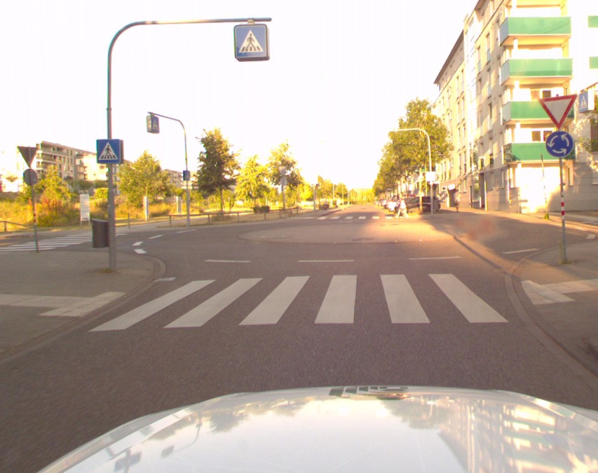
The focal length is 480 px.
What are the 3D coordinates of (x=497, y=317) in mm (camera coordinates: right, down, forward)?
(2669, 1063, 6218)

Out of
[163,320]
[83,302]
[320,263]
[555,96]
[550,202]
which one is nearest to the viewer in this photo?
[163,320]

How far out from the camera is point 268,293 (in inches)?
341

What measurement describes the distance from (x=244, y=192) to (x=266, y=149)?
1136 centimetres

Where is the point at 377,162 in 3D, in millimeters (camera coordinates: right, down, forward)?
(11585, -10548, 68198)

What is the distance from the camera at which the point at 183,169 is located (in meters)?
28.5

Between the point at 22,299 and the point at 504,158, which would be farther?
the point at 504,158

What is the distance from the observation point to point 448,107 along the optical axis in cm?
5616

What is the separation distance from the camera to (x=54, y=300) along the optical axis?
357 inches

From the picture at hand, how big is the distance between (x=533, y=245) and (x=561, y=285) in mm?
7487

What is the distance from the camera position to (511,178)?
3264 centimetres

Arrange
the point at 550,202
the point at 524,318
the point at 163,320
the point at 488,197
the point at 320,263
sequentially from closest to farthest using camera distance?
the point at 524,318 → the point at 163,320 → the point at 320,263 → the point at 550,202 → the point at 488,197

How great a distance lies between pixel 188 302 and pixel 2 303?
308 cm

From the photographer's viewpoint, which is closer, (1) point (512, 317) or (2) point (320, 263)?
(1) point (512, 317)

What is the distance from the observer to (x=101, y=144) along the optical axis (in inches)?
490

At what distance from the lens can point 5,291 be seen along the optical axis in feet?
33.1

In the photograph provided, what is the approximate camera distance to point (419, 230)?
69.7 feet

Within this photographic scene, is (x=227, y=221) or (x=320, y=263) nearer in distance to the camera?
(x=320, y=263)

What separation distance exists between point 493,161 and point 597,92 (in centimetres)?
900

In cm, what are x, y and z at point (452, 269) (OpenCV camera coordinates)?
(351, 73, 1062)

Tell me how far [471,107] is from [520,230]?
28567 mm

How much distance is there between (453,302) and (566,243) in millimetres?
9923

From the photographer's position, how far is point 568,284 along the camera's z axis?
7961 millimetres
